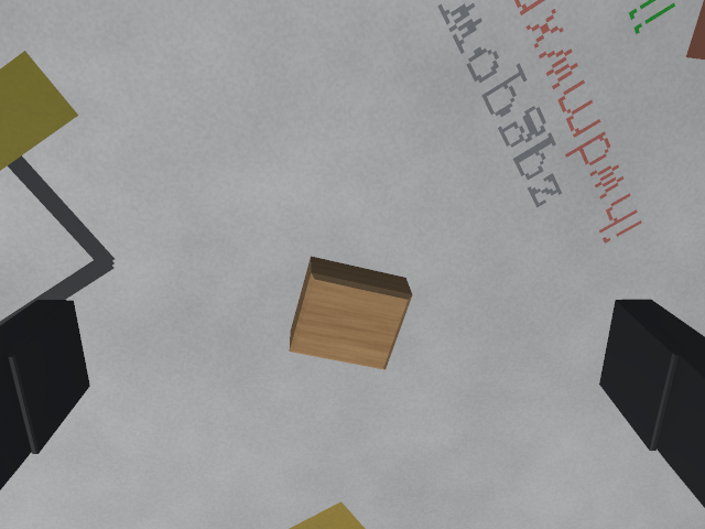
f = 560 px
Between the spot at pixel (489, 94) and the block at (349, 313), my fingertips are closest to the block at (349, 313).
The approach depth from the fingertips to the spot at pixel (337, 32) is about 2.2 cm.
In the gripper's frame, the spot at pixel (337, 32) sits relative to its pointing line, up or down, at 5.5 cm up.
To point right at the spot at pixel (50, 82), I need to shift 5.6 cm left and 4.6 cm up.
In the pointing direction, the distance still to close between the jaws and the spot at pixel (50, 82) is 1.9 cm.
